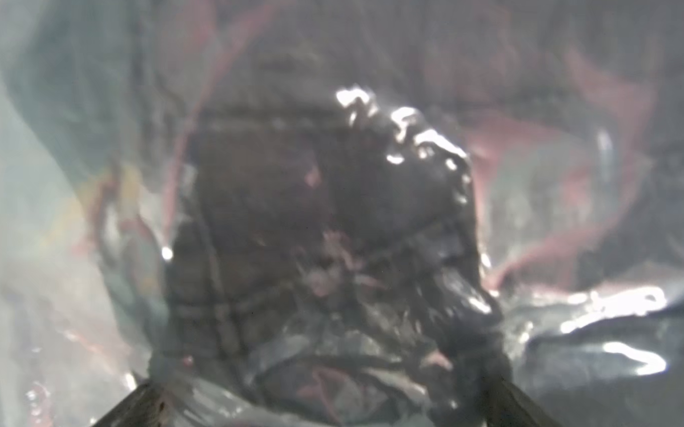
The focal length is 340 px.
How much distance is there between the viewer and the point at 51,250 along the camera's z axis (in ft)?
0.399

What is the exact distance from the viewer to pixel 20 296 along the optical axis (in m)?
0.121

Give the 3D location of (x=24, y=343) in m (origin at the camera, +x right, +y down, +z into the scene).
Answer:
(-0.126, 0.048, 0.123)

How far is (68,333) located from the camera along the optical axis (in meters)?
0.125

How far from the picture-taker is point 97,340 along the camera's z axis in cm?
12.6

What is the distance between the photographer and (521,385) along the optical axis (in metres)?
0.120

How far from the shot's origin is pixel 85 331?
0.125 m

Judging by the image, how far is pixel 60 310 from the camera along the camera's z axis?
0.124 m

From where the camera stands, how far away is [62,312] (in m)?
0.124

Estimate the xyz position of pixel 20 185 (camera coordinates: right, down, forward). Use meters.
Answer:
(-0.122, -0.010, 0.118)

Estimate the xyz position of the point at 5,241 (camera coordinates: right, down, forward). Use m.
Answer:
(-0.129, 0.010, 0.119)

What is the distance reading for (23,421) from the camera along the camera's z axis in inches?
4.92
